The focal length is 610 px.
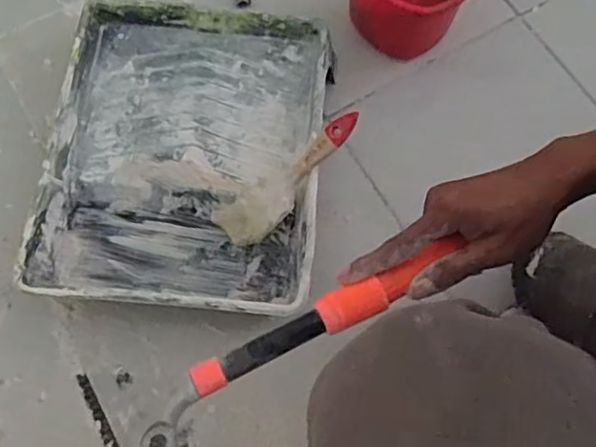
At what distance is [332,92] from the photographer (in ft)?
2.433

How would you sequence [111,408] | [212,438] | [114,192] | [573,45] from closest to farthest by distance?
[111,408]
[212,438]
[114,192]
[573,45]

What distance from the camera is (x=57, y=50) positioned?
0.747 m

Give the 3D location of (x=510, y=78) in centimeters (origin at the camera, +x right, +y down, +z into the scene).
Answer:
(28.4, -19.3, 79.4)

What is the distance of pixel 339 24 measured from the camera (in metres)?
0.876

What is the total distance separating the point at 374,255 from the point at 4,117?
506 millimetres

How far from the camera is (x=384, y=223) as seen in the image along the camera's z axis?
2.276 feet

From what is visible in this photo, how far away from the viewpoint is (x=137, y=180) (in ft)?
2.211

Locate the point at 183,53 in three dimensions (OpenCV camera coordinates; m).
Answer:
(-0.133, -0.197, 0.703)

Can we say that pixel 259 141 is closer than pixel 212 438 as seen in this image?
No

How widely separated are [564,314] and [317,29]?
0.410 m

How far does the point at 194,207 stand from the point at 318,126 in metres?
0.163

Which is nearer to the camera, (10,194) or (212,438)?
(212,438)

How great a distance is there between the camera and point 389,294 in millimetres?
448

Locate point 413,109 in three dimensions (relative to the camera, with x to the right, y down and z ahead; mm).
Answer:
(148, -146, 768)

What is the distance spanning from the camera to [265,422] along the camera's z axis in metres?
0.620

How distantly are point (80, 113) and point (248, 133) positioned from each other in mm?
190

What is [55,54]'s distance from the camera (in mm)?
745

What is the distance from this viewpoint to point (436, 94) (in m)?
0.773

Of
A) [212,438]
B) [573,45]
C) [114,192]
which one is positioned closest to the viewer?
[212,438]

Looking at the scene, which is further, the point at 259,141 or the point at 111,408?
the point at 259,141

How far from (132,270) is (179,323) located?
7.8 centimetres

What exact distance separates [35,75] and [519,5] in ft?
2.038
